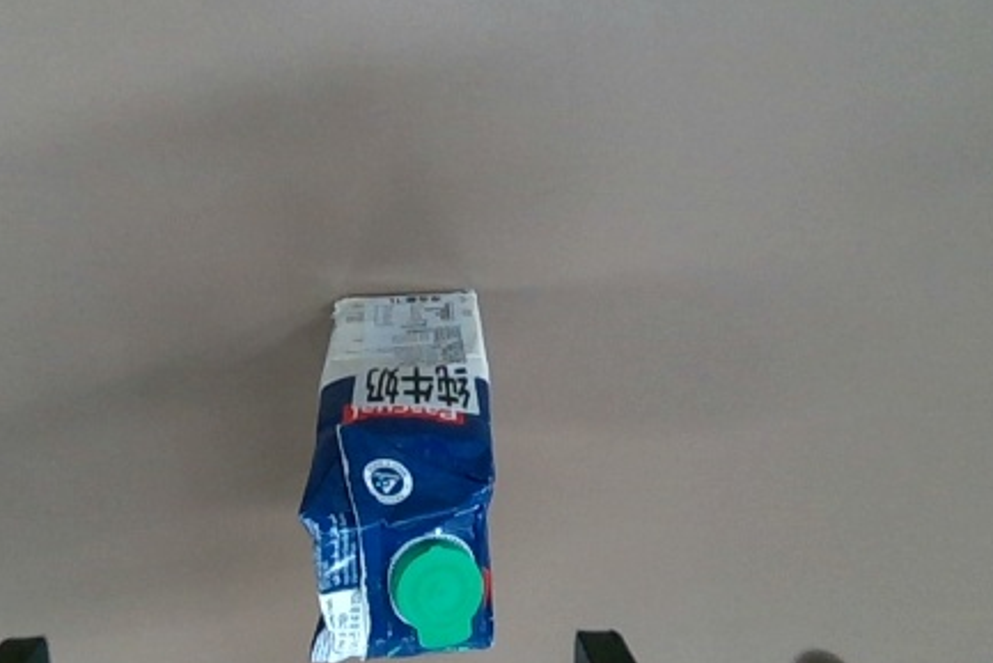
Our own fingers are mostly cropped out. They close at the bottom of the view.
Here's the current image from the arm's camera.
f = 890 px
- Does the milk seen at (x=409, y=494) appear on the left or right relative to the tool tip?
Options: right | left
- right
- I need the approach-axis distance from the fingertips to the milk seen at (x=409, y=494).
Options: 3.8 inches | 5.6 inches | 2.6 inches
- 5.6 inches
